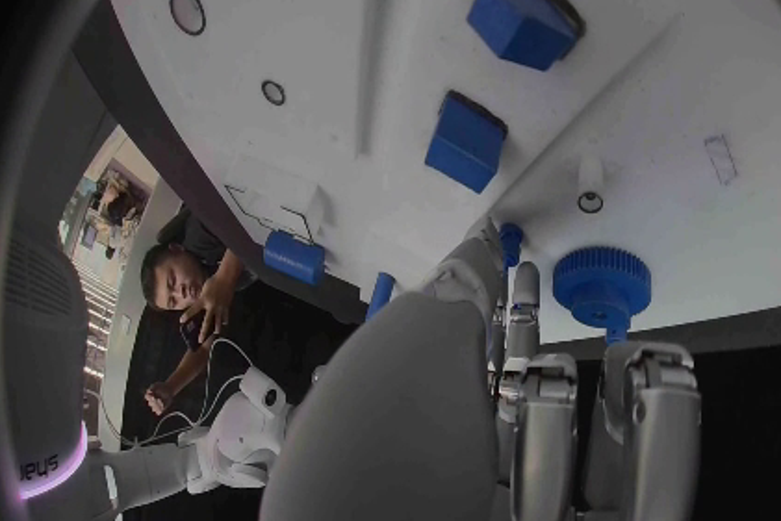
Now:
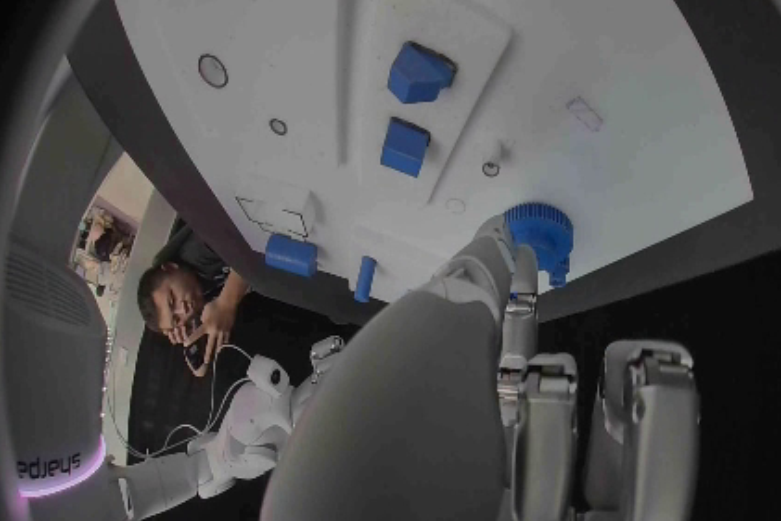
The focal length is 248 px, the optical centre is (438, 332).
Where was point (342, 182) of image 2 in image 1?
[360, 179]
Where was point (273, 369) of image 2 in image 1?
[269, 389]
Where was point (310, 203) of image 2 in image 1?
[318, 199]
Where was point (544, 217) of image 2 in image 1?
[628, 271]
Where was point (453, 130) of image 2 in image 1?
[545, 131]
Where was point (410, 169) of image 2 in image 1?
[473, 179]
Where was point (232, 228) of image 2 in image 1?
[232, 215]
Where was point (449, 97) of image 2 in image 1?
[561, 75]
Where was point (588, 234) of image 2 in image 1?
[664, 294]
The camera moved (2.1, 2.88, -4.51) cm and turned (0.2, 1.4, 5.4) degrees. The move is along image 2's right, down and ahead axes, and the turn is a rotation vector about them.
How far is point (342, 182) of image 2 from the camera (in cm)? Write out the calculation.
In image 1: (360, 179)
Lens distortion: too large to triangulate
Depth ≈ 17.4 cm
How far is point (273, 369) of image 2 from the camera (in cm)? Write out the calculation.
In image 1: (269, 389)
Lens distortion: too large to triangulate
Depth ≈ 29.7 cm
